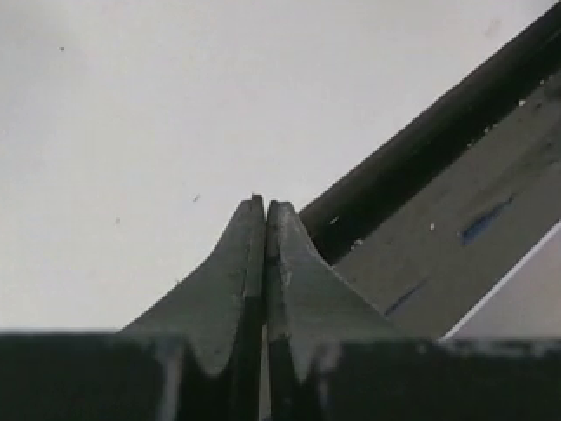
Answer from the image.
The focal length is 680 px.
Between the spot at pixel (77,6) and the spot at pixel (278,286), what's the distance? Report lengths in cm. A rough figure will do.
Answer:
16 cm
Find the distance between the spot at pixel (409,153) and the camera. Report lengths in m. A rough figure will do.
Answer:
0.36 m
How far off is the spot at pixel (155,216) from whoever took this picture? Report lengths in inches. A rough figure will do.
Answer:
11 in
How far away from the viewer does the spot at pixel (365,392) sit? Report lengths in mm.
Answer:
34 mm
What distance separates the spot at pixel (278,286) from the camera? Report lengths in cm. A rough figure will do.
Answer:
10 cm
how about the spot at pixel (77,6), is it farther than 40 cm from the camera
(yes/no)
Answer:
No
